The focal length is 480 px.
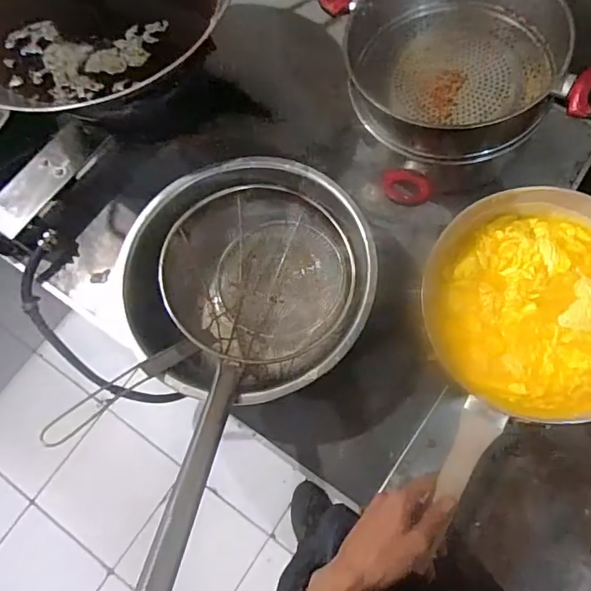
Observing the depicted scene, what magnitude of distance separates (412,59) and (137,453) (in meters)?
1.28

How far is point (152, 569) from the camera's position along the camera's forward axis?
518 millimetres

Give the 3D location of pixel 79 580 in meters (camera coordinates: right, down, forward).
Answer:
(-0.558, 0.754, 1.416)

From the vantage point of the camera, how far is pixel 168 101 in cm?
91.5

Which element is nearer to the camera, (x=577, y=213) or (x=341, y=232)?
(x=577, y=213)

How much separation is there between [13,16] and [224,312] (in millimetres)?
586

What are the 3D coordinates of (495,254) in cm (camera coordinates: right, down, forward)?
(27.5, -5.6, 62.4)

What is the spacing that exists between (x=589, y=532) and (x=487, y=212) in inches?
19.13

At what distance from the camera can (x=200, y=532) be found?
1371 mm

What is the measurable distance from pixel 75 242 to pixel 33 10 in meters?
0.39

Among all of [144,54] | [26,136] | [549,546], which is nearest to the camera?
[549,546]

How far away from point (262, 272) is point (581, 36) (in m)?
0.69

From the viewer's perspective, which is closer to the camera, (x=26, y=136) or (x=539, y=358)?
(x=539, y=358)

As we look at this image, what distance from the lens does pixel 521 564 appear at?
26.39 inches

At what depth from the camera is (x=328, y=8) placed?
756 millimetres

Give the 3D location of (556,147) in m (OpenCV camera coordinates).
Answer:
(0.472, -0.267, 0.803)

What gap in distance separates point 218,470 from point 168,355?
2.562 feet

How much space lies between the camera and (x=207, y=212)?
803 millimetres

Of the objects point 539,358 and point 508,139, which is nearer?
point 539,358

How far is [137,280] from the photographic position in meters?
0.76

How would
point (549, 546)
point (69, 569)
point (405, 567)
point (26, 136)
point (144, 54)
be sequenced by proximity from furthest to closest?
point (69, 569) > point (26, 136) > point (144, 54) > point (549, 546) > point (405, 567)

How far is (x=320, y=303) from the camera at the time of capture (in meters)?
0.79

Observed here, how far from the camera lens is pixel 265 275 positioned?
0.84 meters
